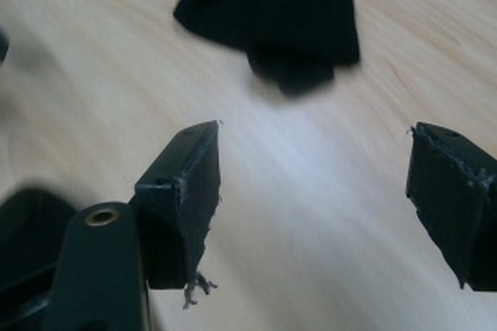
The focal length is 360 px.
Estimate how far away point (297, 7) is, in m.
0.246
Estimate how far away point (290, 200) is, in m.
0.203
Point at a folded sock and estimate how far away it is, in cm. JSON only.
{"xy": [277, 20], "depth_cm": 23.6}
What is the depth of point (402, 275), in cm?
18.5
